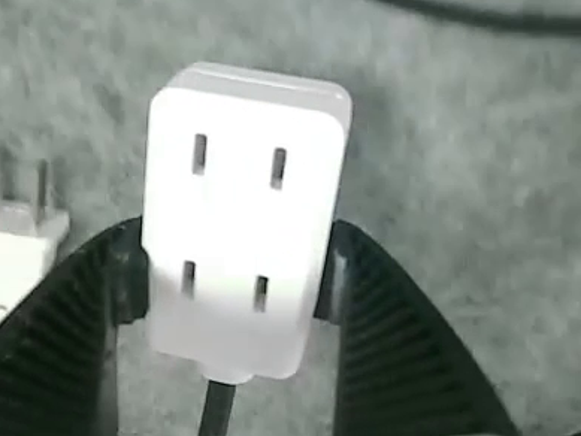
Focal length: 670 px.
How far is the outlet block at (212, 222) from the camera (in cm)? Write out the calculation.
True span ≈ 3.4 cm
Endpoints: (143, 217), (330, 232)
Span in the image = √((330 − 143)² + (232 − 217)²) = 188 px
Depth = focal length × true span / span in the image = 670 × 3.4 / 188 = 12.1 cm
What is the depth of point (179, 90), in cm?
11.3
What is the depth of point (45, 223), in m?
0.160
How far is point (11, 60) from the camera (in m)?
0.143
